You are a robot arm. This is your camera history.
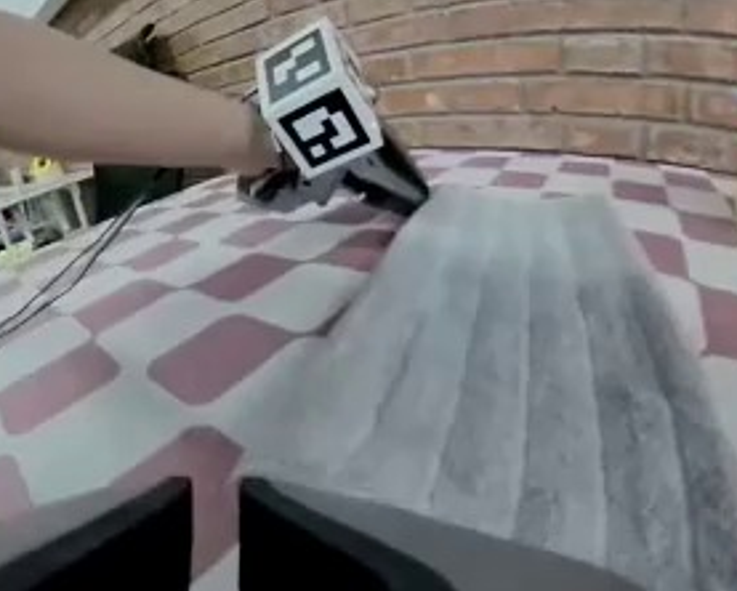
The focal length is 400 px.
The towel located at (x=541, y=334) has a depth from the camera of 23.8cm.
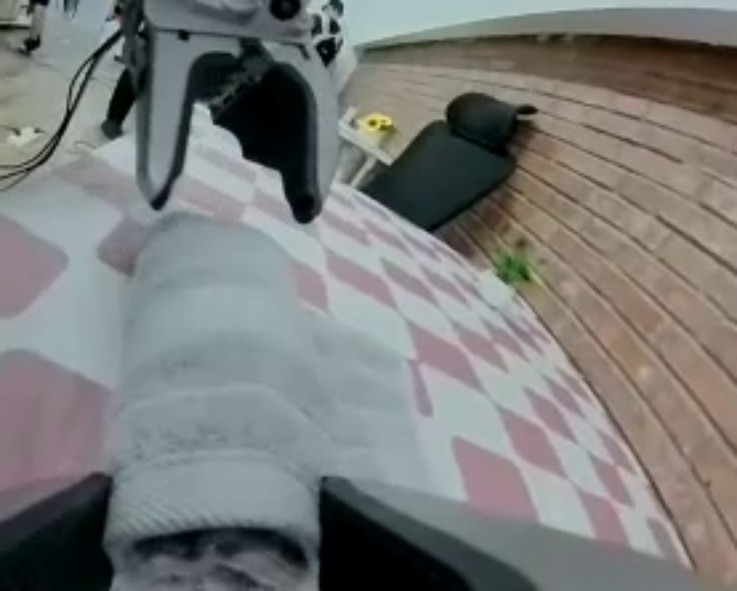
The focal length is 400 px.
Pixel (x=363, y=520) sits 7.4cm from the camera.
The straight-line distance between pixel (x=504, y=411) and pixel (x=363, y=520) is 35.0cm.
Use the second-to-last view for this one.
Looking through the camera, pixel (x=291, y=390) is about 20.5cm away.
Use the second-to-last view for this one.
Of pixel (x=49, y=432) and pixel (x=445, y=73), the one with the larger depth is pixel (x=445, y=73).
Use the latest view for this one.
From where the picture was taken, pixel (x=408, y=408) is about 28.2cm away.
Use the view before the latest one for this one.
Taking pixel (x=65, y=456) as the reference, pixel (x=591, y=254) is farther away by 16.5cm.
